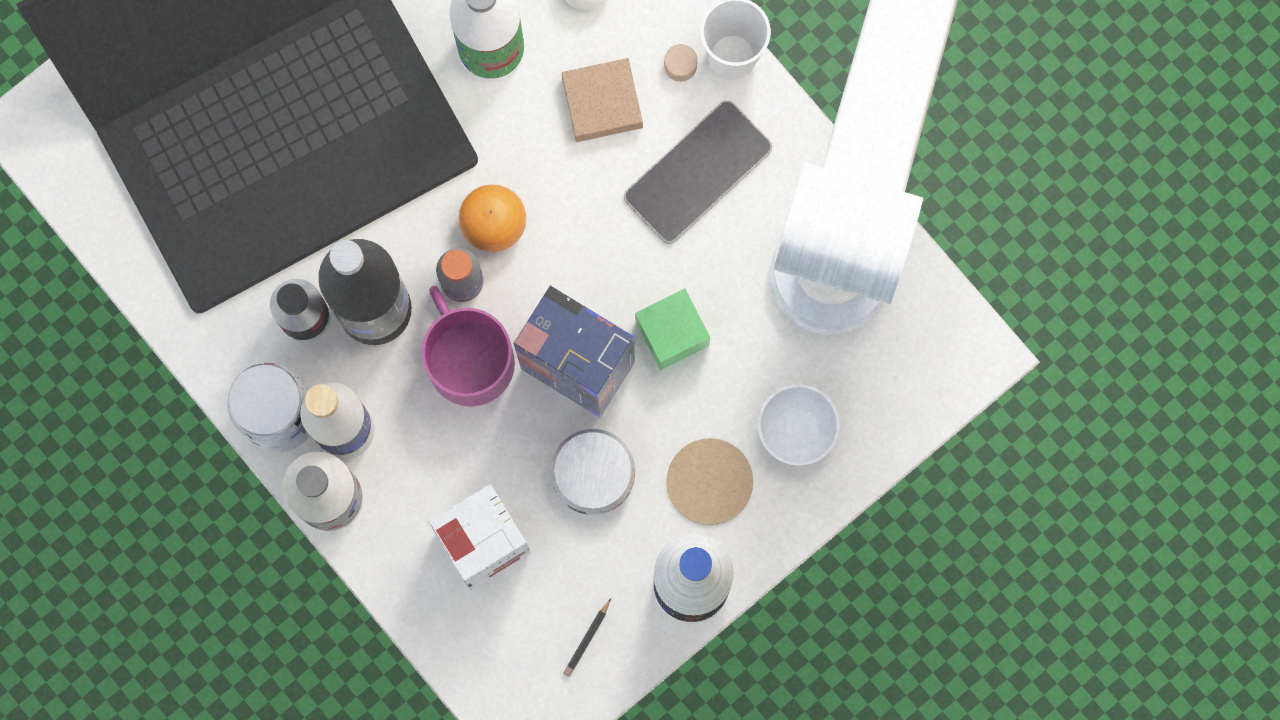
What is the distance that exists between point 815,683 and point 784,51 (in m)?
0.832

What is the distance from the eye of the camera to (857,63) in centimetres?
257.1

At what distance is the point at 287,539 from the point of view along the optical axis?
387.0 cm

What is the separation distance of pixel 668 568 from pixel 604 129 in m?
0.506

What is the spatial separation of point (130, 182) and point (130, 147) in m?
0.037

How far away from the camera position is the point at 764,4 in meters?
3.973

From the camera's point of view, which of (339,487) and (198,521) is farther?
(198,521)

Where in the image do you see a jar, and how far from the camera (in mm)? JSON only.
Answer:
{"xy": [268, 407], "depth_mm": 2947}

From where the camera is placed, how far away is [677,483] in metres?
3.049

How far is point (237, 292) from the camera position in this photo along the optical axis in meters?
3.073

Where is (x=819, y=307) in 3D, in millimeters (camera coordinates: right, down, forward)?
(182, -53, 3044)

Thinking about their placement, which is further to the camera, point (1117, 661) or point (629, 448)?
point (1117, 661)

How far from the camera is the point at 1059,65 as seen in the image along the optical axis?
12.992ft

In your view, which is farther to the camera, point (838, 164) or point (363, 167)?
point (363, 167)

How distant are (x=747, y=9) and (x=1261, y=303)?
3.799 ft

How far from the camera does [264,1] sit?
306.8 centimetres

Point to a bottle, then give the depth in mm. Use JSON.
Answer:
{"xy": [365, 291], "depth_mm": 2859}

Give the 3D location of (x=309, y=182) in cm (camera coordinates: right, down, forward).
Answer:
(-34.0, -18.3, 308.8)

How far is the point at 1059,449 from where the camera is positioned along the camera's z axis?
388.5 cm
